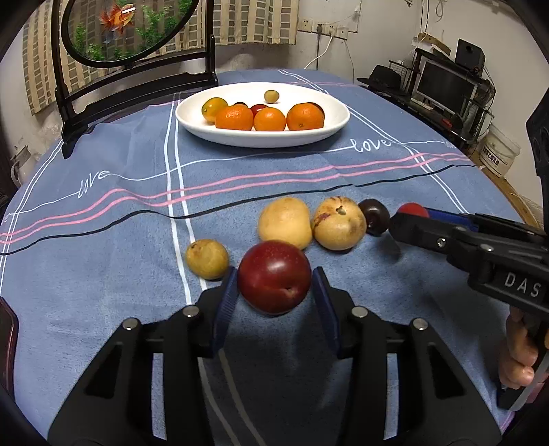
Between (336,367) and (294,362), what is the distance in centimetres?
2.5

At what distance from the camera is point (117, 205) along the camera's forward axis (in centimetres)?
15.2

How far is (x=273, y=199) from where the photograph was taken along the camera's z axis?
17.9 centimetres

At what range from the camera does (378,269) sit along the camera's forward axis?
0.457 feet

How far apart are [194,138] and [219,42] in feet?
2.67

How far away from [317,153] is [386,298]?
17.6 cm

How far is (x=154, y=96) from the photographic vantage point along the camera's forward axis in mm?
332

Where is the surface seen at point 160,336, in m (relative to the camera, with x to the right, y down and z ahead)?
(-0.044, 0.045, 0.063)

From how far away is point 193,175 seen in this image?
0.20 metres

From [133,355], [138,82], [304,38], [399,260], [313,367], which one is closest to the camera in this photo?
[133,355]

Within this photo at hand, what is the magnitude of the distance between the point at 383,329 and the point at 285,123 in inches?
8.86

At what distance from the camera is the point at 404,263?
14.1cm

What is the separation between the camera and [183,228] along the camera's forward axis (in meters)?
0.15

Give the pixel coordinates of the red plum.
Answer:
[274,277]

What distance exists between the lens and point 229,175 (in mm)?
198

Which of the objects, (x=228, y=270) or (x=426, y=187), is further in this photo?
(x=426, y=187)

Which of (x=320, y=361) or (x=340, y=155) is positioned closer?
(x=320, y=361)

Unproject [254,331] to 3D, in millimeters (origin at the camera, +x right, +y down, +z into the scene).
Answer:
(-11, 66, 109)
